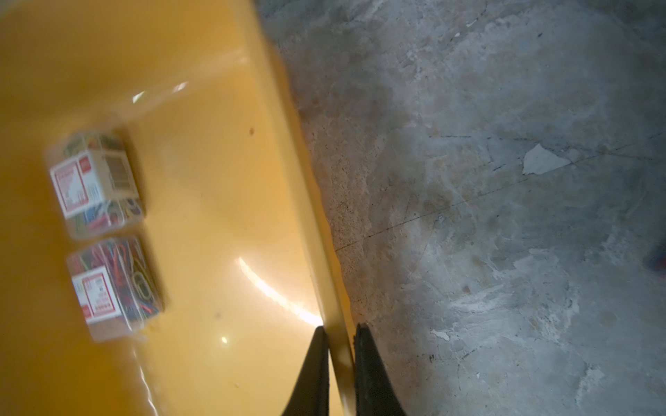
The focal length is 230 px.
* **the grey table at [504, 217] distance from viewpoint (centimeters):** 13.3
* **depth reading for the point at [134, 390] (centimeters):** 19.5
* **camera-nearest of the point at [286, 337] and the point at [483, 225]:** point at [483, 225]
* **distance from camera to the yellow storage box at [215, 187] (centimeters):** 16.3
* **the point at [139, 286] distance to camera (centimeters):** 17.4
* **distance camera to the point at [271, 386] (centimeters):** 17.1
